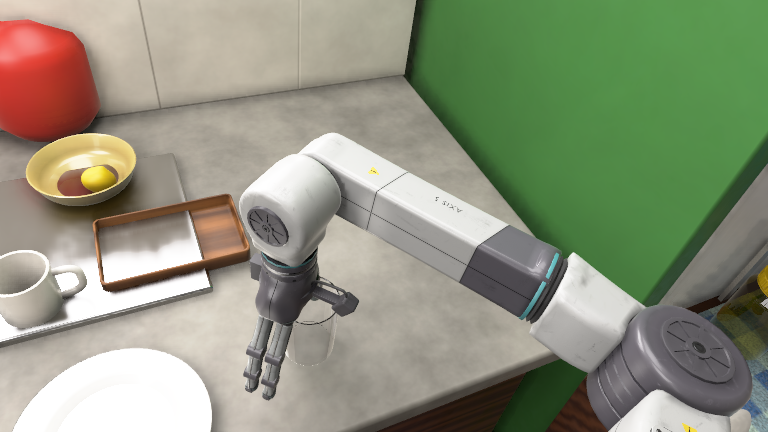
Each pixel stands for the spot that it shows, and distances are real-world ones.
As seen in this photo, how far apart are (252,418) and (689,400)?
51.8 centimetres

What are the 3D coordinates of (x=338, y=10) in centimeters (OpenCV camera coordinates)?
(-9.6, -43.4, 117.4)

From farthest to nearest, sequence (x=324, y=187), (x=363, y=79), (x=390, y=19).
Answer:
(x=363, y=79)
(x=390, y=19)
(x=324, y=187)

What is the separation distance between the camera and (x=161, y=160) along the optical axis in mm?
1033

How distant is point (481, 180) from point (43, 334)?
0.788 meters

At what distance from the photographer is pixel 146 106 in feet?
3.748

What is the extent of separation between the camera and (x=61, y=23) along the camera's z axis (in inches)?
38.18

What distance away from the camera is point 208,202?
0.960m

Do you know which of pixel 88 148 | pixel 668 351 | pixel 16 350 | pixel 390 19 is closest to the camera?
pixel 668 351

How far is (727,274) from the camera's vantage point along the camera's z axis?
0.943 meters

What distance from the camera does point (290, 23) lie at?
1149 millimetres

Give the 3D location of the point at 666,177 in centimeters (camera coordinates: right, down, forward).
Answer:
(39.3, -5.4, 77.4)

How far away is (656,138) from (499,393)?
60.7 centimetres

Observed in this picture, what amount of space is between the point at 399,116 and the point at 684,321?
859 mm

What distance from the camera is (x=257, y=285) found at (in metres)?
0.873

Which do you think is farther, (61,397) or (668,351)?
(61,397)

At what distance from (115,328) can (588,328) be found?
25.33 inches

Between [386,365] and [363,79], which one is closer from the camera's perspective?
[386,365]

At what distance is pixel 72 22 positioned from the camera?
0.976m

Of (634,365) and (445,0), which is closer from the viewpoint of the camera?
(634,365)

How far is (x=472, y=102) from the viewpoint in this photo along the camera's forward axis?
117.4cm

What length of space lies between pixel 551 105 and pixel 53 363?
85.3 centimetres

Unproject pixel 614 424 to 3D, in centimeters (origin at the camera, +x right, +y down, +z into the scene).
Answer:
(19.8, 17.9, 47.7)
